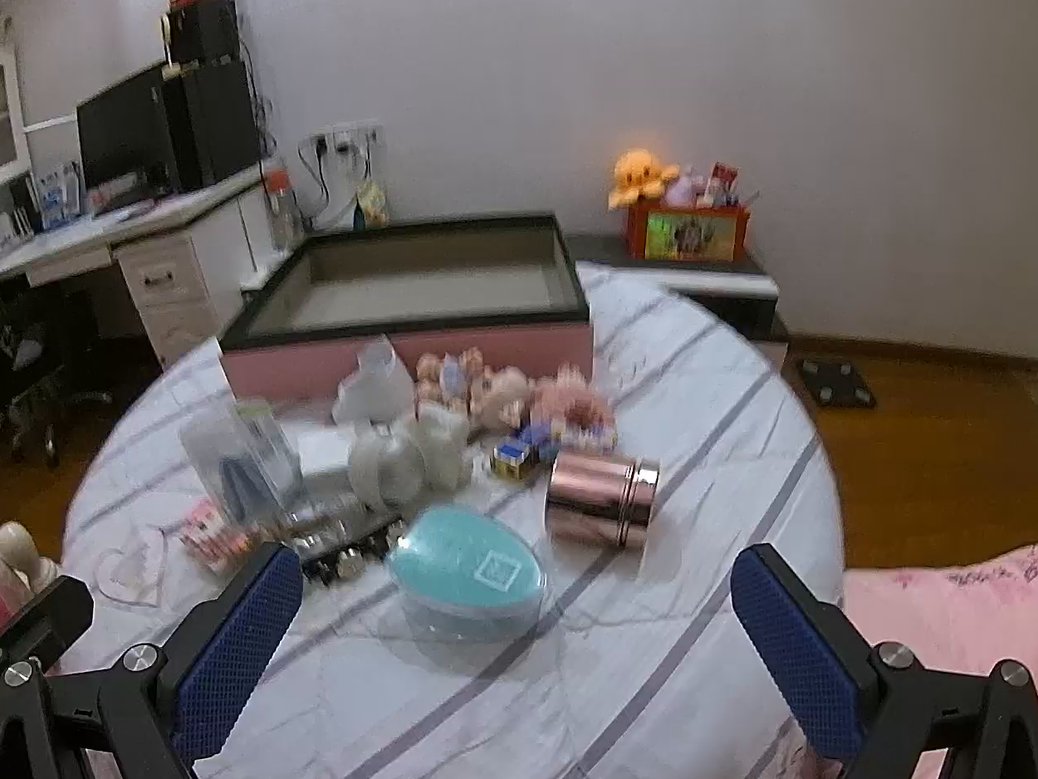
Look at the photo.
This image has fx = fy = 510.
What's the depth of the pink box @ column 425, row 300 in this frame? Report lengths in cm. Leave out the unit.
48.7
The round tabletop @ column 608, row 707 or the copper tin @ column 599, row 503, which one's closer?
round tabletop
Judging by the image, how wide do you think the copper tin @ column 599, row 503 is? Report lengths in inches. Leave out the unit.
2.0
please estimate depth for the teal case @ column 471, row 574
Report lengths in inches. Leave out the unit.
8.3
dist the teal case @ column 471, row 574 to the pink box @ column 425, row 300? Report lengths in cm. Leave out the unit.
33.3
